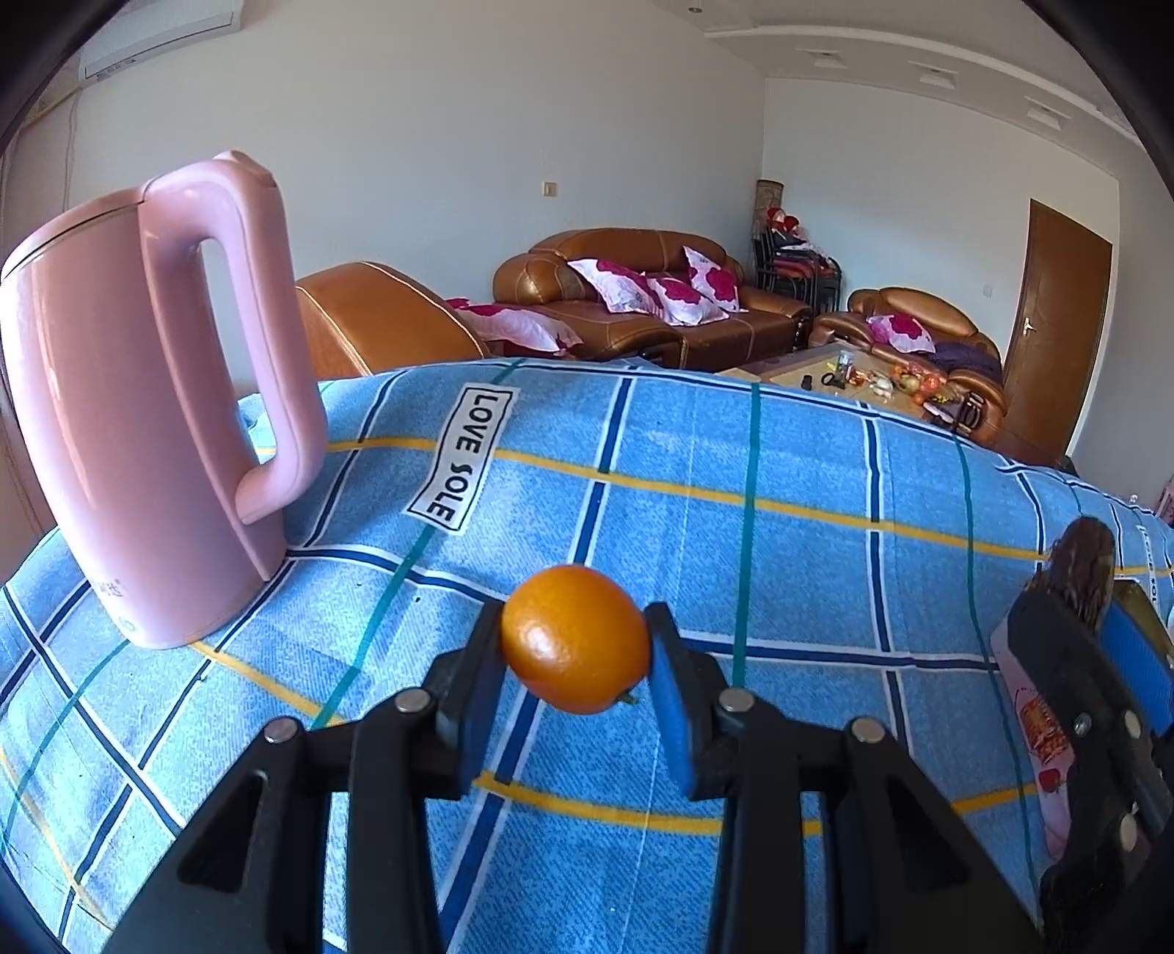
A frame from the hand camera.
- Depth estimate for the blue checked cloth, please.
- 20.3 cm
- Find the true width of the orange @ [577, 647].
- 3.2 cm
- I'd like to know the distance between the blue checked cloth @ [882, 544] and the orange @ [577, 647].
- 20.0 cm
